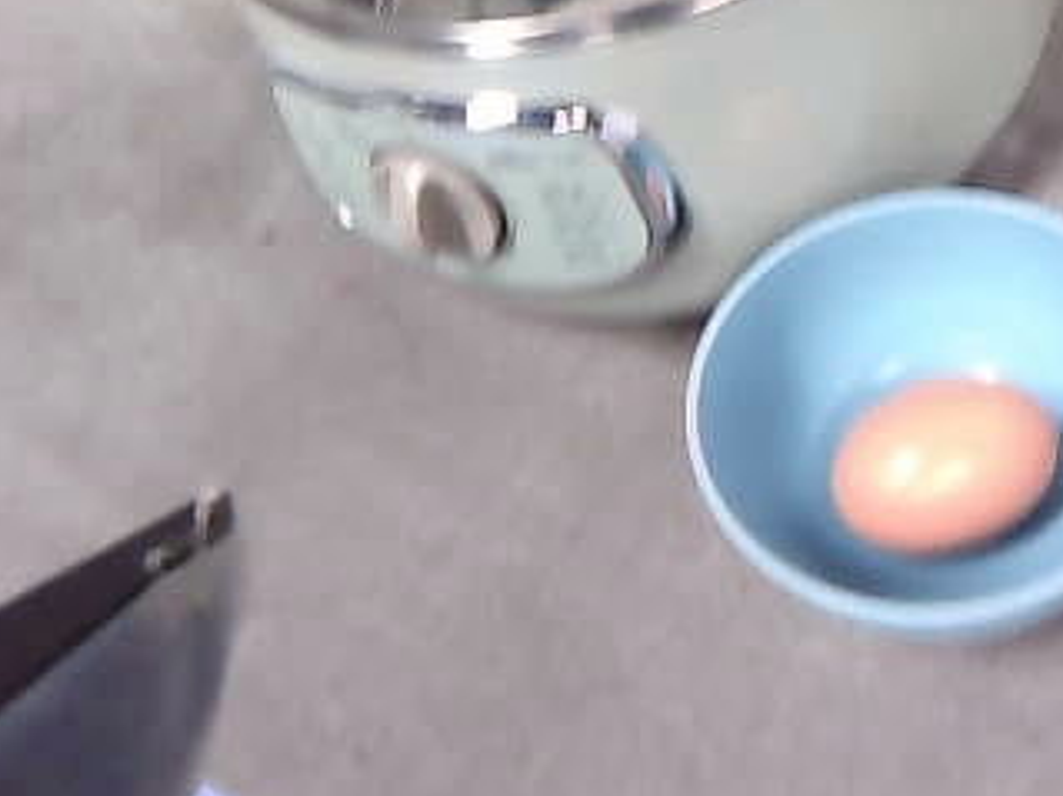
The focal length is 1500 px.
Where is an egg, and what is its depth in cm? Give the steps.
Pixel: (944, 464)
Endpoints: (834, 466), (1054, 466)
Size in the image = 1054 - 834 = 220 px
True size: about 5.5 cm
Distance from the camera = focal length * true size / size in the image = 1500 * 5.5 / 220 = 37.5 cm
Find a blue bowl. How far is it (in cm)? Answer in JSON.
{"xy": [908, 288], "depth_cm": 41.1}
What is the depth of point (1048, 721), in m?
0.366
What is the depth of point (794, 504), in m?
0.394
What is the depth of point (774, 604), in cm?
40.0
